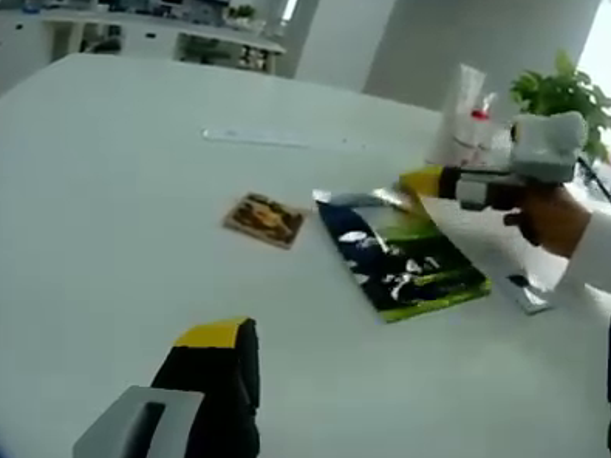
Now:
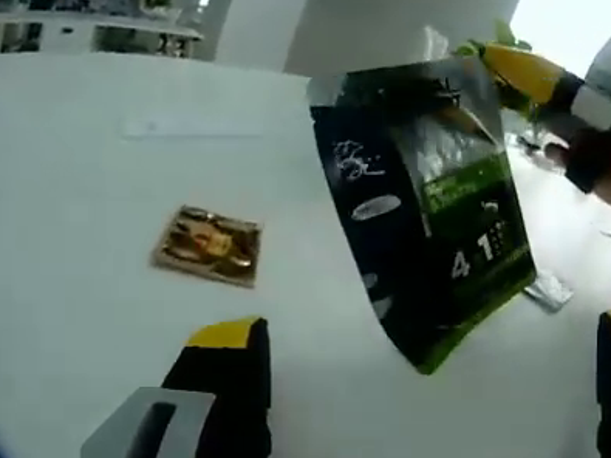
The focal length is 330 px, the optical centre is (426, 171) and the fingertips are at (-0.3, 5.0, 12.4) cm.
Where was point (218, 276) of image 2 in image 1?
[268, 239]
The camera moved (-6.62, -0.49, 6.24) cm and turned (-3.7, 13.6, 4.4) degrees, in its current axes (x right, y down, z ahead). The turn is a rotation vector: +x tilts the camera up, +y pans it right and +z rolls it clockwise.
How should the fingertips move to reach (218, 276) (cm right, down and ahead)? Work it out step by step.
Match in image 1: (268, 239)
Lens distortion: too large to triangulate
Estimated depth ≈ 14.6 cm
Right of the camera ≈ -11.2 cm
Down from the camera ≈ 5.7 cm
From the fingertips = (right, down, depth) - fingertips = (-11.2, 5.7, 14.6) - (-0.3, 5.0, 12.4) = (-10.9, 0.7, 2.2) cm
Between the fingers? no
